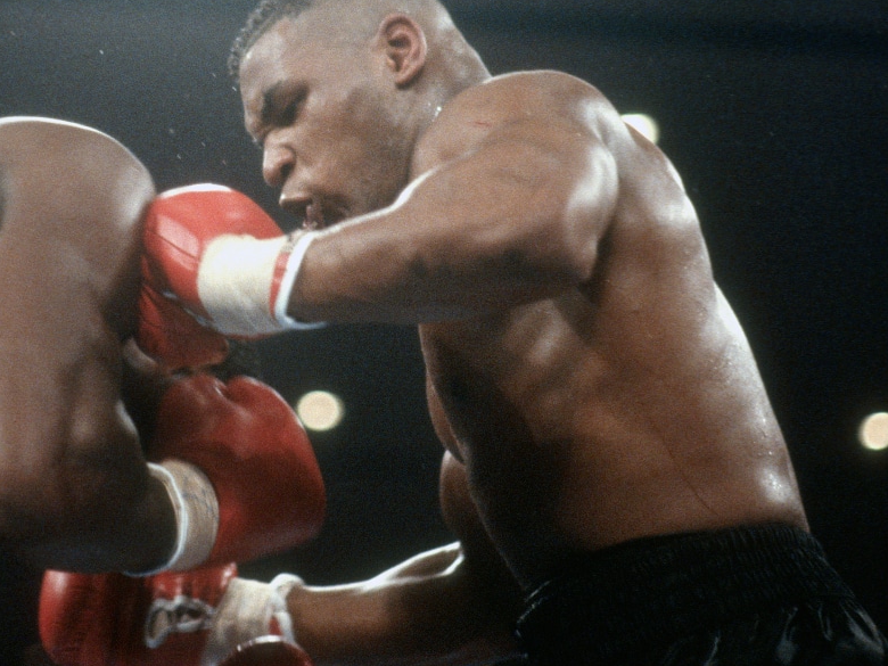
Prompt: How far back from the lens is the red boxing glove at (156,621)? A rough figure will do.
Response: That's 169 cm.

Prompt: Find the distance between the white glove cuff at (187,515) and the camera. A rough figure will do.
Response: The white glove cuff at (187,515) sits about 147 cm away.

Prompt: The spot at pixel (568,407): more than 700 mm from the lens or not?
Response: yes

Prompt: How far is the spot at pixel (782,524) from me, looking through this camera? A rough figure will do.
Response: Somewhere near 142 cm.

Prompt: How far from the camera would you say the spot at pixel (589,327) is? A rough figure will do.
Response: Estimated at 144 cm.

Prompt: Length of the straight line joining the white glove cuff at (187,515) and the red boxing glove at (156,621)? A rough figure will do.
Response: They're about 26 cm apart.

